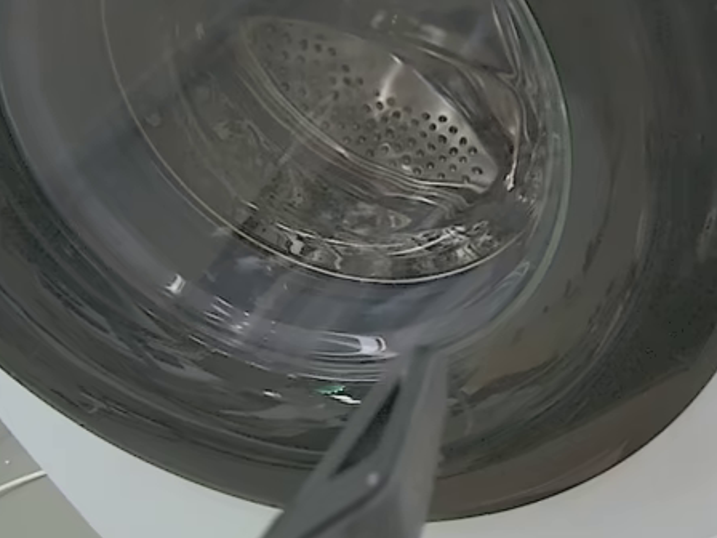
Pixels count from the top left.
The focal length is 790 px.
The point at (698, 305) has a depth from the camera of 14.1 inches.
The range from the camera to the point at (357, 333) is 20.3 inches.
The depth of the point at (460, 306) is 18.7 inches.
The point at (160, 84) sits 19.7 inches from the camera.
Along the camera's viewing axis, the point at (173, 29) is 18.7 inches out.
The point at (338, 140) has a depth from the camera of 19.3 inches.
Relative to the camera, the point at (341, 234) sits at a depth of 20.5 inches.
